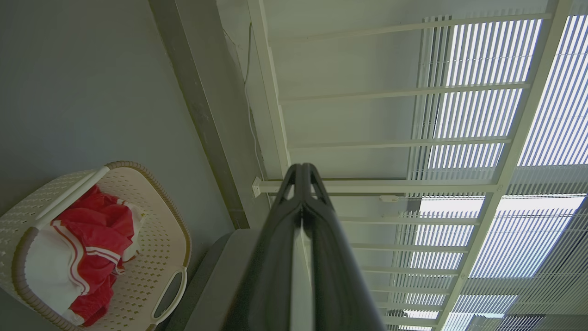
In terms of distance to the camera, which is greater: the point at (328, 121) or the point at (128, 195)?
Answer:
The point at (328, 121)
How far do you reckon the basket at pixel (159, 258) is from the point at (201, 179)?
Answer:
32.7 centimetres
Is the point at (377, 244) more distant from the camera than 60 centimetres?
Answer:
Yes
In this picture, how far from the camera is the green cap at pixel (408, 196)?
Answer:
No green cap in view
